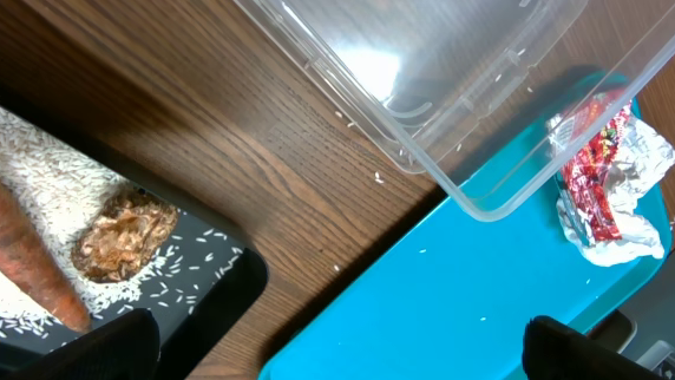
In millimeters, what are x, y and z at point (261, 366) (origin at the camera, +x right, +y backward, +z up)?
(-65, -327, -152)

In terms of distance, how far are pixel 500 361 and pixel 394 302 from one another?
0.20 meters

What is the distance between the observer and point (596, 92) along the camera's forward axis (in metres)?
0.20

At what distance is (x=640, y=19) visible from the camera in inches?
12.05

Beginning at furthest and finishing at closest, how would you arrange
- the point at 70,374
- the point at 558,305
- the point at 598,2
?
the point at 558,305 > the point at 598,2 > the point at 70,374

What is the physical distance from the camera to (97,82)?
0.21 metres

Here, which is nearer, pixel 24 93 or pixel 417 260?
pixel 24 93

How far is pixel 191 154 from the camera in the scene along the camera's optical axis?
0.781ft

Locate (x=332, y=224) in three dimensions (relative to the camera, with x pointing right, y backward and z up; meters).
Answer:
(-0.004, -0.291, -0.026)

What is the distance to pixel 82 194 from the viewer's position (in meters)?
0.22

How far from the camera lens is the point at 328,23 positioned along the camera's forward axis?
23.2cm

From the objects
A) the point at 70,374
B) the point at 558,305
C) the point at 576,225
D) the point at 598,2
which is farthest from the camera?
the point at 558,305

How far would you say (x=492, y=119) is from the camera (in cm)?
29.9

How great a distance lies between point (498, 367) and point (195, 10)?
46.6cm

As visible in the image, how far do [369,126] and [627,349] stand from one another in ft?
1.44

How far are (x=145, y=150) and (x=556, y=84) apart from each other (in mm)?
306

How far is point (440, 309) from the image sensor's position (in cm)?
36.6

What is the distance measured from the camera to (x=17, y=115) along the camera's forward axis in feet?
0.59

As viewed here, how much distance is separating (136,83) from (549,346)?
0.740 feet

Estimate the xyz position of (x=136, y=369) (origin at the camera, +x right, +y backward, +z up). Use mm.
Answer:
(-46, -86, -41)

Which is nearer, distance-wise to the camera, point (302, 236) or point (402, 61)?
point (402, 61)

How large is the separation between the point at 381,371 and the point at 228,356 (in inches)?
6.07

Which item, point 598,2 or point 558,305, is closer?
point 598,2
